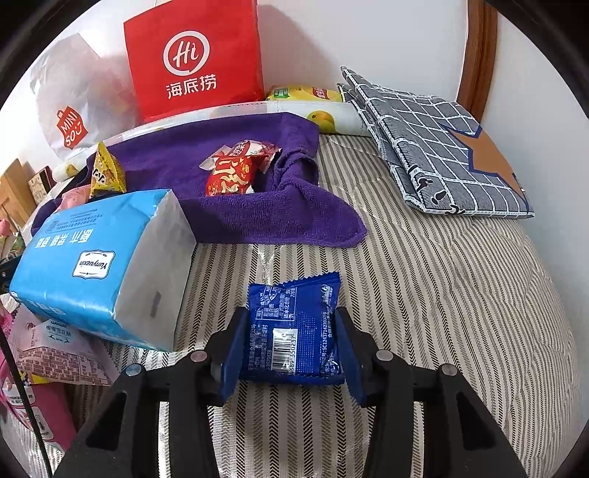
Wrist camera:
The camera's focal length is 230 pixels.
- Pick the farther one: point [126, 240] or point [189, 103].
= point [189, 103]
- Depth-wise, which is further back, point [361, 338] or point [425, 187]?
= point [425, 187]
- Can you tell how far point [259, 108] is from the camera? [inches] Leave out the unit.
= 10.7
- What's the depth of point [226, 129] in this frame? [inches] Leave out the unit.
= 10.6
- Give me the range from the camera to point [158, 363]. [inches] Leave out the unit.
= 4.1
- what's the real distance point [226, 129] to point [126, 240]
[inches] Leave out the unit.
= 9.8
